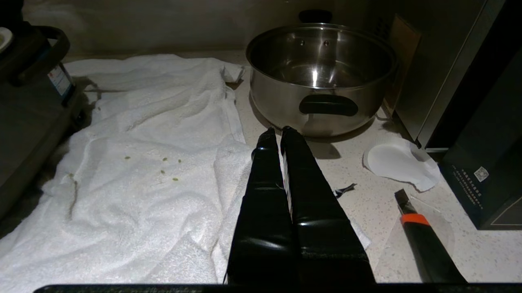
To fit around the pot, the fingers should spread 0.216 metres.
